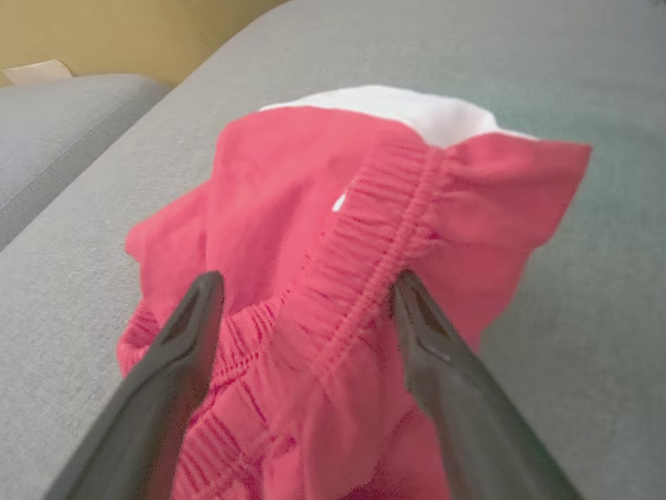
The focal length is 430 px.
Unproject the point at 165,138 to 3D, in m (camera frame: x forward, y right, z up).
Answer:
(0.392, -0.159, 0.106)

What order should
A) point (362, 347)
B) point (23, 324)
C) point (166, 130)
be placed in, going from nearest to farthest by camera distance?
point (362, 347) → point (23, 324) → point (166, 130)

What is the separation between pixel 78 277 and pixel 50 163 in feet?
1.215

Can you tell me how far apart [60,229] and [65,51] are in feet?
2.055

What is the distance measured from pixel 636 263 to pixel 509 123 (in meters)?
0.118

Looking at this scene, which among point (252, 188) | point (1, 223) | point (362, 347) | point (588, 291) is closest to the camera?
point (362, 347)

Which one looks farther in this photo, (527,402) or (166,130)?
(166,130)

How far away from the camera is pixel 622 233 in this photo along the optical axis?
0.211 m

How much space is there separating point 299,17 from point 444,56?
0.264 meters

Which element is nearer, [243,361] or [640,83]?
[243,361]

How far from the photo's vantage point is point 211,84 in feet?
1.494

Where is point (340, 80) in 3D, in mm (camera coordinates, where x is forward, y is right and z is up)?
(360, 6, 144)

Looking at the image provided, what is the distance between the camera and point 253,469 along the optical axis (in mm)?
109

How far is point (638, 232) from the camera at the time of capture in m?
0.211

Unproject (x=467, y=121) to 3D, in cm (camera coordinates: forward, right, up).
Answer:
(14.1, 4.3, 4.2)

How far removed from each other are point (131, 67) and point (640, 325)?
810mm

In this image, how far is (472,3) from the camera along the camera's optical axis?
1.361 ft

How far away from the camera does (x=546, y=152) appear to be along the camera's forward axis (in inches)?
4.41

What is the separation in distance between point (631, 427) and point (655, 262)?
0.082 m

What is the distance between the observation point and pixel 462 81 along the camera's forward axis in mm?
317

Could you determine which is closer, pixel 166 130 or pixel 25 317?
pixel 25 317

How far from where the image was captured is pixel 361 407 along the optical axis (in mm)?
105

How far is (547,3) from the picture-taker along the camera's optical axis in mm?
377
